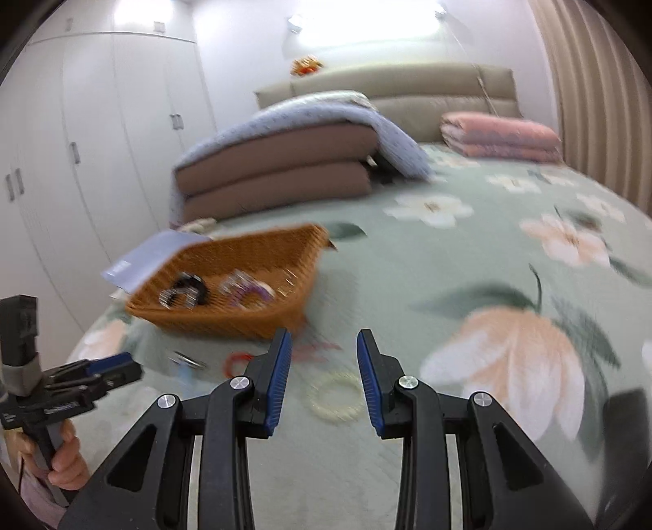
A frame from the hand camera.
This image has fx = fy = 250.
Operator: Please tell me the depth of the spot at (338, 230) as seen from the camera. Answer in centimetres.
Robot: 48.4cm
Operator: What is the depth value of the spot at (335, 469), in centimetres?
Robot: 14.2cm
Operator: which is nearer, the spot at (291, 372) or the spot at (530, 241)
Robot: the spot at (291, 372)
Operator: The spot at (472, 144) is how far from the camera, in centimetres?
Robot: 92.2cm
